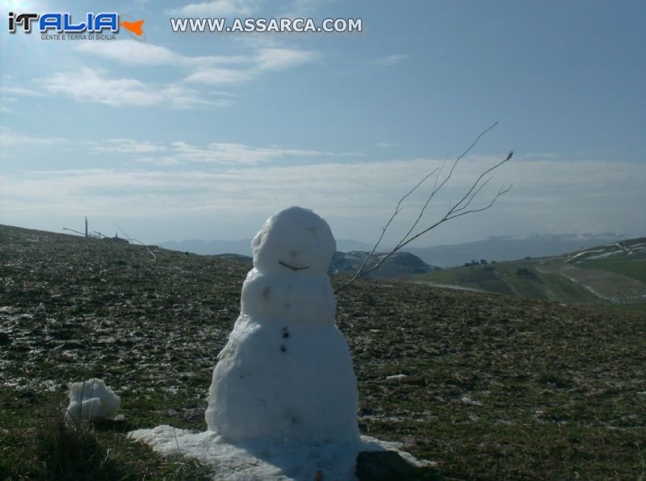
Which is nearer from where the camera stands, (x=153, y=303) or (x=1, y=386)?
(x=1, y=386)

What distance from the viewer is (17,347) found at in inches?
434

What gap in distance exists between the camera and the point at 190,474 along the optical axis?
18.2 ft

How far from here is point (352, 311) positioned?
1709 centimetres

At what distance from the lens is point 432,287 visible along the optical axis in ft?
85.8

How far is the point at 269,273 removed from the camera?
6547mm

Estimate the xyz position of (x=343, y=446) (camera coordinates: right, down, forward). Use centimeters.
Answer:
(19, 193, 612)

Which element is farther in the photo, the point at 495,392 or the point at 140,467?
the point at 495,392

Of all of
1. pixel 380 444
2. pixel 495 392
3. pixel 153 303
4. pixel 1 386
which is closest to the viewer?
pixel 380 444

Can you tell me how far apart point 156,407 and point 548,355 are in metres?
8.63

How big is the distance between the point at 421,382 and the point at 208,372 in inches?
136

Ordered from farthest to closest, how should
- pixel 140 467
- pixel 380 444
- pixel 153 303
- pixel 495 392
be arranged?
pixel 153 303 → pixel 495 392 → pixel 380 444 → pixel 140 467

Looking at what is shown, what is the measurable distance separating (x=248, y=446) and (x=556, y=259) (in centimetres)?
5598

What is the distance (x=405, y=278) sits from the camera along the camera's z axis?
4434 cm

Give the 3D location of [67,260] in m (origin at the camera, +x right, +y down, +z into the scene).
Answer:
(-8.14, 0.63, 20.81)

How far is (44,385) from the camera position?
8.88m

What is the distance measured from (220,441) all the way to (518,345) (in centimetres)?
996

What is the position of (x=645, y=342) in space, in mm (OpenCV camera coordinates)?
(7812, 2474, 15828)

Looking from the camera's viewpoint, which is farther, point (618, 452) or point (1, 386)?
point (1, 386)

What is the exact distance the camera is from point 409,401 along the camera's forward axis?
9.54 metres

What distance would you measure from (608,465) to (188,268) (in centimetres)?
1700

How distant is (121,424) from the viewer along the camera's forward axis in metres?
7.38

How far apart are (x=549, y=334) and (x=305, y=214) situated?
1126 cm
